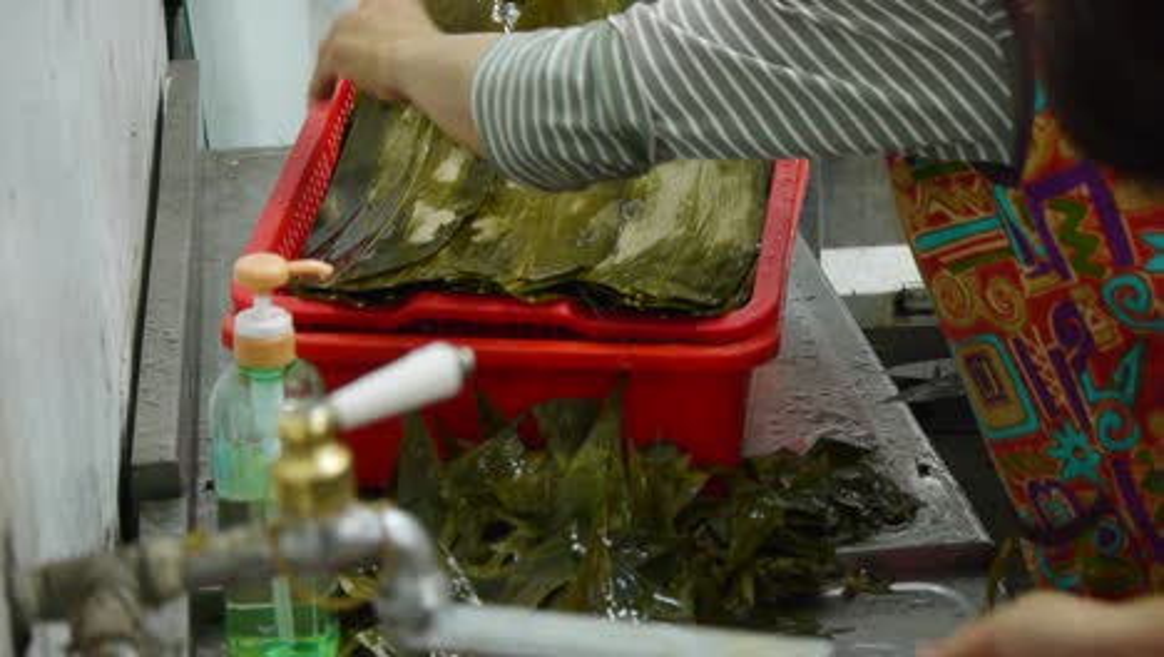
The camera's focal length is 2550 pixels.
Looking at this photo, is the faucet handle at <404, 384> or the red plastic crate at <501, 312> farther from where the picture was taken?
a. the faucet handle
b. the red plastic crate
b. the red plastic crate
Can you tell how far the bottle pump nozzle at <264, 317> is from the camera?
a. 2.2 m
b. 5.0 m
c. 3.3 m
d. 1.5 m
d. 1.5 m
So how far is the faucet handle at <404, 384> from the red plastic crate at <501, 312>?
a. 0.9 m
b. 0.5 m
b. 0.5 m
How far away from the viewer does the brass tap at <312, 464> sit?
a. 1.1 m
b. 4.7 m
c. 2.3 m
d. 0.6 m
a. 1.1 m
